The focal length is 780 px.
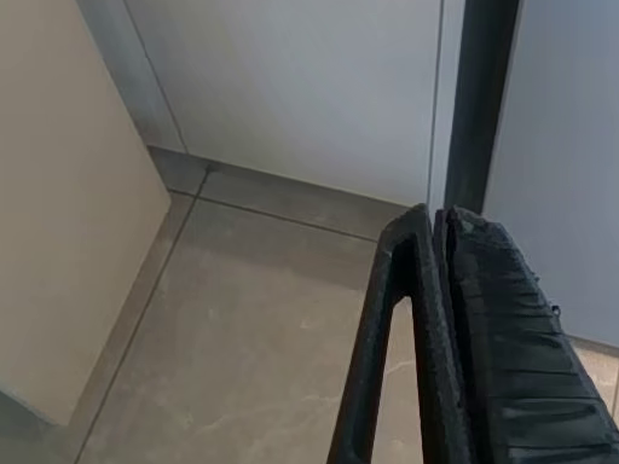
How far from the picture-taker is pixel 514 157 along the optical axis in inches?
24.45

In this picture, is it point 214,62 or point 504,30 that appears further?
point 214,62

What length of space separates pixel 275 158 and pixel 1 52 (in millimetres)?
364

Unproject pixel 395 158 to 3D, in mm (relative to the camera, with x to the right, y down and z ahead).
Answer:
(95, -78, 842)

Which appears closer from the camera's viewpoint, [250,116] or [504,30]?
[504,30]

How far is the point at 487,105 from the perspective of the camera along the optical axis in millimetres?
627

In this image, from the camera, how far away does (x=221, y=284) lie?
0.979 meters

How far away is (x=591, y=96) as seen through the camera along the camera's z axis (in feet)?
1.729

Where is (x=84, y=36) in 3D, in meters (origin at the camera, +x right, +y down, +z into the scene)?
(-0.203, -0.177, 0.739)

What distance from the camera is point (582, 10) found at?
46.4cm

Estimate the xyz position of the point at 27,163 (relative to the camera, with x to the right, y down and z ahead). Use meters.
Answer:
(-0.242, -0.058, 0.702)

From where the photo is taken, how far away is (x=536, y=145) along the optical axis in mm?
598

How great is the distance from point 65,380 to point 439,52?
52.5 centimetres

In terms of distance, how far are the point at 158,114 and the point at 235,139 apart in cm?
9.3

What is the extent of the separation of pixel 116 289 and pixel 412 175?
14.54 inches

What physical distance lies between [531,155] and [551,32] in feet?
0.460

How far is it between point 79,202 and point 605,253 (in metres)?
0.516

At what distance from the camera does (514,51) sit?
51.6 cm

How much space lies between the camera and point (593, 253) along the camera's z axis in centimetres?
71.2

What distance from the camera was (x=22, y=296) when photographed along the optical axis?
2.449ft
